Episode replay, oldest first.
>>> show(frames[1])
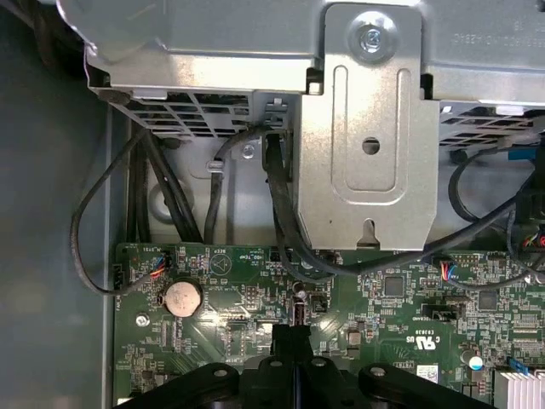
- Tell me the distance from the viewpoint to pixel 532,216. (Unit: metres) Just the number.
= 0.149
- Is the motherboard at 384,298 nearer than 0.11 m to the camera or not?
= No
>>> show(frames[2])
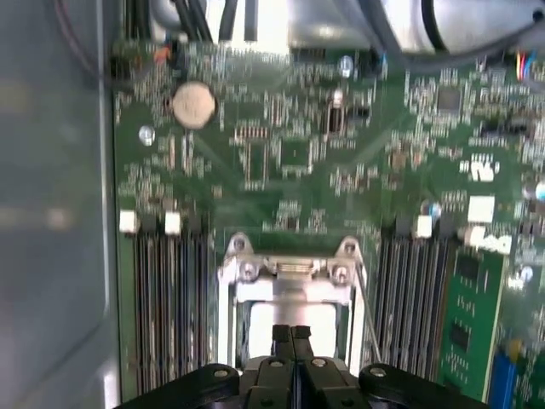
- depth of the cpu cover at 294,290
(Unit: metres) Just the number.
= 0.168
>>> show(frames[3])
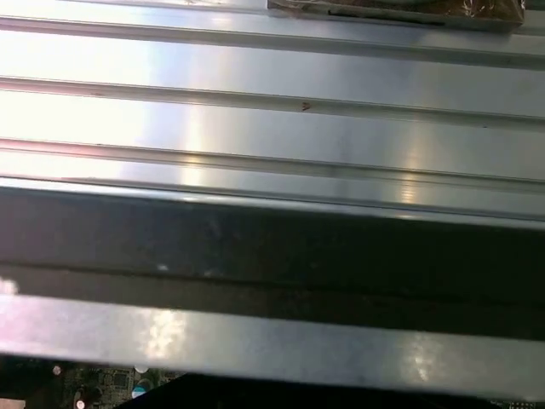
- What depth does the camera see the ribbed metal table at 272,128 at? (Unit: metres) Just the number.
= 0.213
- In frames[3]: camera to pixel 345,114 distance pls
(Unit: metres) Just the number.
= 0.214
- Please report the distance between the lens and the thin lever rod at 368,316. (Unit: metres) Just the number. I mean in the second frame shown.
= 0.175
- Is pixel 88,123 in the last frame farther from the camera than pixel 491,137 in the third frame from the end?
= Yes
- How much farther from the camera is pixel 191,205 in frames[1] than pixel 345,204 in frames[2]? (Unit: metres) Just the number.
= 0.041
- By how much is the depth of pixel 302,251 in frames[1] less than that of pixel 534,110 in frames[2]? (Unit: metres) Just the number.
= 0.029
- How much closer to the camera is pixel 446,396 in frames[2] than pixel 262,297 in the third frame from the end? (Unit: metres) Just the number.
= 0.103
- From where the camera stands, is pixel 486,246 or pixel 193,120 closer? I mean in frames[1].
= pixel 193,120
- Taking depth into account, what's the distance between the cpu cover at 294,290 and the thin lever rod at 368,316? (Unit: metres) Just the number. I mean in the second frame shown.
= 0.043
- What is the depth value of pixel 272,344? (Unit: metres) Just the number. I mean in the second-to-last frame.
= 0.136
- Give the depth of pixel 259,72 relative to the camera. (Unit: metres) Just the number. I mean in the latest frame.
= 0.214
